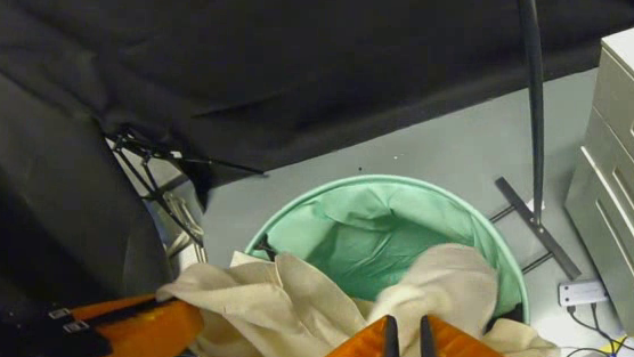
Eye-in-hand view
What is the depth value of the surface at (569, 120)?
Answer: 79.9cm.
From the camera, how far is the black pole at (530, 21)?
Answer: 31.9cm.
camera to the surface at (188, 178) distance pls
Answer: 123.4cm.
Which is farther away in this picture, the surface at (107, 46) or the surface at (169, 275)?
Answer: The surface at (169, 275).
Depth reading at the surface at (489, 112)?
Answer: 90.4cm.
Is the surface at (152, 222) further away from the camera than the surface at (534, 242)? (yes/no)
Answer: Yes.
